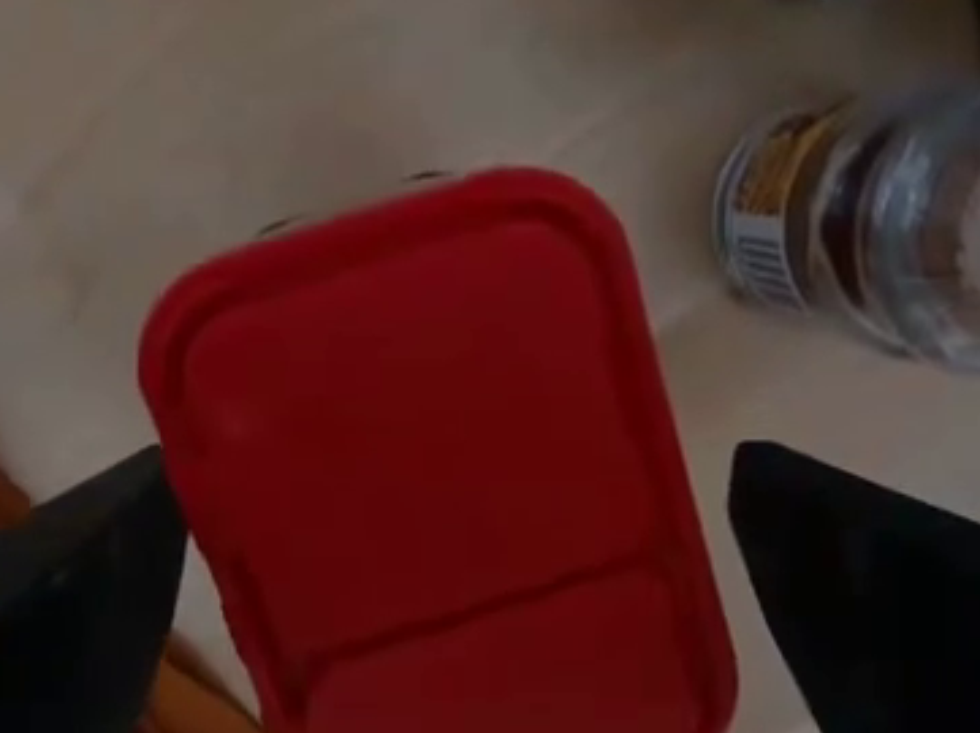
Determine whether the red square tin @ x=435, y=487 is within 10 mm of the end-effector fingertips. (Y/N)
N.
